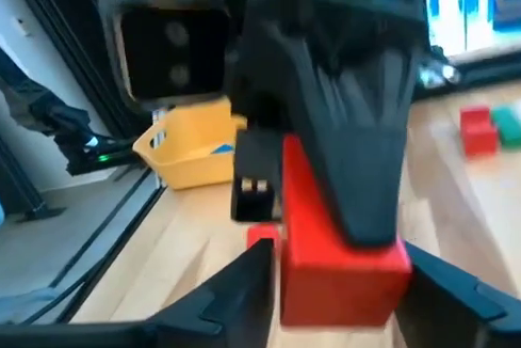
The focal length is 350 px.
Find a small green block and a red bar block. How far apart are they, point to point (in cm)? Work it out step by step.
Small green block: pixel (514, 135), depth ≈ 35.7 cm
Red bar block: pixel (478, 135), depth ≈ 35.7 cm
Offset in the image plane ≈ 3.6 cm
Depth offset = 35.7 - 35.7 = 0.0 cm
Straight-line distance = √(offset in the image plane² + depth offset²) = √(3.6² + 0.0²) = 3.6 cm
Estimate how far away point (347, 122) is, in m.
0.096
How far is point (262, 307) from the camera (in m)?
0.085
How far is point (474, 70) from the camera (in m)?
0.503
